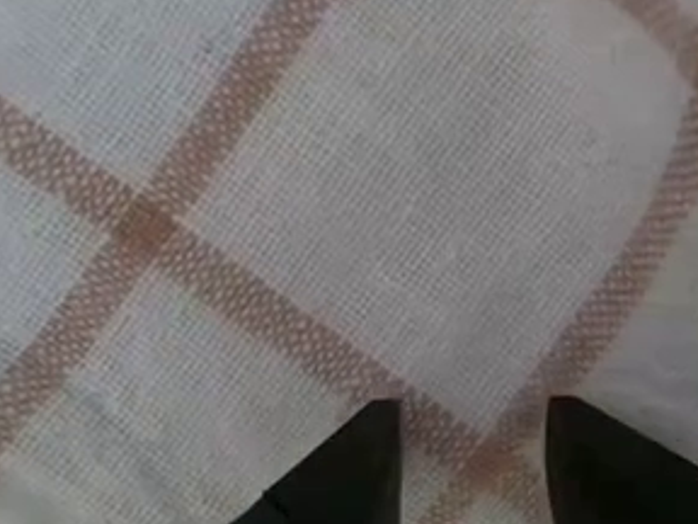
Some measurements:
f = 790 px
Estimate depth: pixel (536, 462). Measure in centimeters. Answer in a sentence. Along the camera's viewing axis, pixel (536, 462) is 10.9 centimeters out.
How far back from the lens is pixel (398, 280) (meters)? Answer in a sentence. In camera coordinates, pixel (398, 280) has a depth of 0.106 meters.
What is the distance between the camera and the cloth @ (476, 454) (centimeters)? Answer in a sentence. The camera sees the cloth @ (476, 454) at a depth of 10.9 centimeters.
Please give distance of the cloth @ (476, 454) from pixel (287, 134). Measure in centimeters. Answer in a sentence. The distance of the cloth @ (476, 454) from pixel (287, 134) is about 5.1 centimeters.
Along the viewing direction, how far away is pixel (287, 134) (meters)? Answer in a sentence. The distance from the camera to pixel (287, 134) is 0.104 meters.
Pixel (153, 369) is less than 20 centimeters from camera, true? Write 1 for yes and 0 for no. 1
